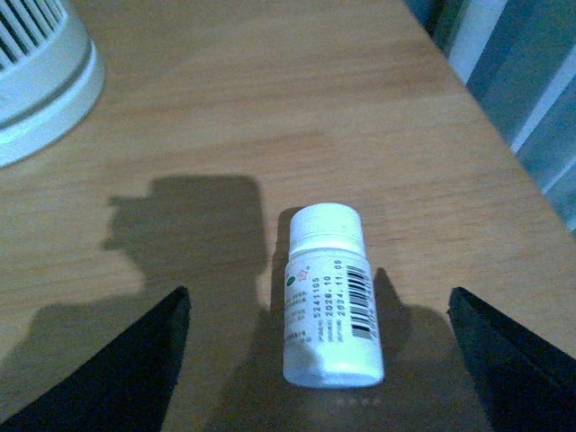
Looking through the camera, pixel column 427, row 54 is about 224 millimeters away.
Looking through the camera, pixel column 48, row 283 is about 146 millimeters away.
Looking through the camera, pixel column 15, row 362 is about 129 millimeters away.
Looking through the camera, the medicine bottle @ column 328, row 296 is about 111 millimeters away.
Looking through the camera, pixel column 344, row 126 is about 190 millimeters away.
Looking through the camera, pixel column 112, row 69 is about 214 millimeters away.
